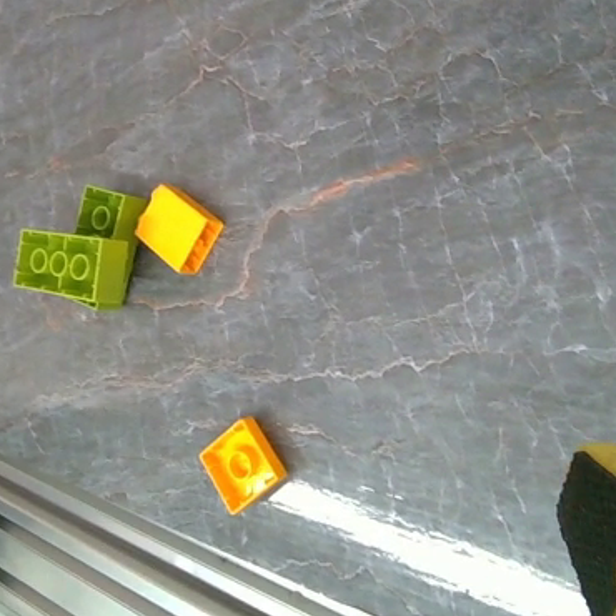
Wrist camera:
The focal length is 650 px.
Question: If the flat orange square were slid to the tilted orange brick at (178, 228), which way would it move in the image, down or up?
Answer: up

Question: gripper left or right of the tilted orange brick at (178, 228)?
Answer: right

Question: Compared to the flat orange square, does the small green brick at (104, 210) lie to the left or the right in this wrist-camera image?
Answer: left

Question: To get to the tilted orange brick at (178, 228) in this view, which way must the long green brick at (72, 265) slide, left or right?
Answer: right

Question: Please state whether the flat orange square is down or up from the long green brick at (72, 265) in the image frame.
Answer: down

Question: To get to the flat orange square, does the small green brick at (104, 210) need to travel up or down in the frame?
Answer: down

